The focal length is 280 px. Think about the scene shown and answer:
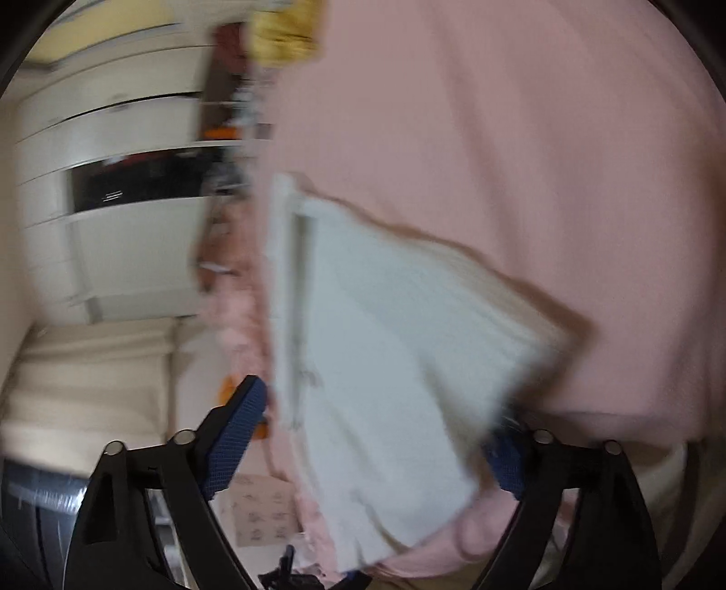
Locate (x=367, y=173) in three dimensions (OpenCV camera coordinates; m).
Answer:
(0.005, -0.104, 0.205)

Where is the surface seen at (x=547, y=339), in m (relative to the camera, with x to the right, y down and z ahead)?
(0.062, 0.012, 0.078)

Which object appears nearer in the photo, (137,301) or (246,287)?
(246,287)

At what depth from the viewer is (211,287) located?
4.502 ft

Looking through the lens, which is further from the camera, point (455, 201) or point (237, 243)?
point (237, 243)

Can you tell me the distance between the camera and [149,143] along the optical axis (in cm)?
108.8

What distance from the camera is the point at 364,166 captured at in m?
0.21

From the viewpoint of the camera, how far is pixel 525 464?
60 mm

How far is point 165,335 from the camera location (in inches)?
62.01

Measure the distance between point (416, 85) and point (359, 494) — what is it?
0.35 meters

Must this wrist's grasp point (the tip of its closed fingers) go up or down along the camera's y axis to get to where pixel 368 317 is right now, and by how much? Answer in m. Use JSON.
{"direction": "up", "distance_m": 0.027}

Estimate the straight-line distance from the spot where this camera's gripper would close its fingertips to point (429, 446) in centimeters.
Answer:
6.0

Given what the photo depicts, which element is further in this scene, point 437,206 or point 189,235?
point 189,235

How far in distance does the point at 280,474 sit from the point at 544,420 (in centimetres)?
125.2

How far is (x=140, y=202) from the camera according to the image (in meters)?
1.28

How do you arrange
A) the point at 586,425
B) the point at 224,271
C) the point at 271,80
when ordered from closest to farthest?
1. the point at 586,425
2. the point at 271,80
3. the point at 224,271

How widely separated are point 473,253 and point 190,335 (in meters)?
2.16

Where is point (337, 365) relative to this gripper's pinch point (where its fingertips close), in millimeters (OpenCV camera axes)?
(-25, 24, 144)

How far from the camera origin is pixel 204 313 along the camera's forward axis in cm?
144.4

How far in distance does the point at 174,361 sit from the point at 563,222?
204.4 centimetres

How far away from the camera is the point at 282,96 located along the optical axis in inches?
23.08

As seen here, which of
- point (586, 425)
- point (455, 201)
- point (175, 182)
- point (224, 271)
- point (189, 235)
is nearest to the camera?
point (586, 425)

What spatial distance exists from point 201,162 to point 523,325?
1905mm

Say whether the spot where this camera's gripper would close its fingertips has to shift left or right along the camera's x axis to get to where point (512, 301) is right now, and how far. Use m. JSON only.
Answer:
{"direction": "right", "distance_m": 0.055}

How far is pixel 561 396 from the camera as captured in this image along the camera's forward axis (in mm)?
77

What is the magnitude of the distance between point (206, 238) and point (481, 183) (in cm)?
149.2

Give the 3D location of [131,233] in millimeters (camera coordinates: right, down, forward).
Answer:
(-1535, -470, 1350)
